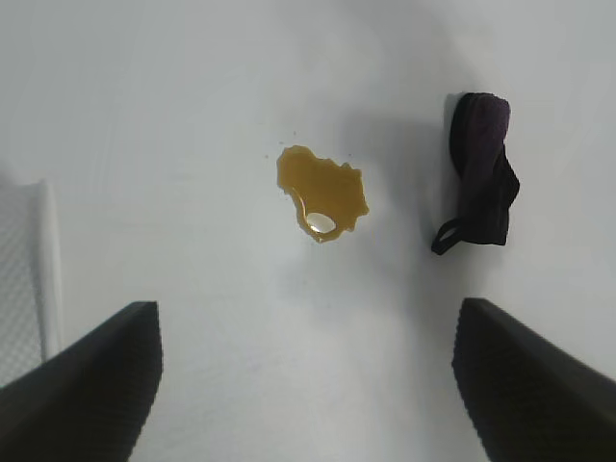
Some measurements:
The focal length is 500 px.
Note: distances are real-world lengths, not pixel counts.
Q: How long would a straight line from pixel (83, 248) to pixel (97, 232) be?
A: roughly 11 millimeters
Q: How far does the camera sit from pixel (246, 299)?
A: 303 millimeters, roughly.
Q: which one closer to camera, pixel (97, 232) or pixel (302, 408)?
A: Pixel (97, 232) sits closer.
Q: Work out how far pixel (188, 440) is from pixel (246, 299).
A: Around 86 millimeters, point to point.
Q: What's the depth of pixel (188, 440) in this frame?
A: Looks like 288 millimeters.
